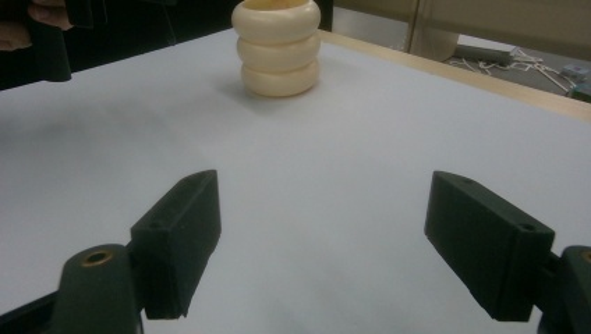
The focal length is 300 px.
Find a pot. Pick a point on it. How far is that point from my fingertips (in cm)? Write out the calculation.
Where the fingertips would meet: at (319, 184), depth: about 11.2 cm
Pot: at (278, 48), depth: about 33.7 cm
Forward = object depth - fingertip depth = 33.7 - 11.2 = 22.5 cm
Right of the fingertips: about -2.8 cm
Down from the fingertips: about -13.9 cm
Total distance = sqrt(forward^2 + right^2 + down^2) = sqrt(22.5^2 + (-2.8)^2 + (-13.9)^2) = 26.6 cm
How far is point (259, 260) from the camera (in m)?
0.206
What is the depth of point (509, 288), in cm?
7.1
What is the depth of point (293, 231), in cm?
22.3
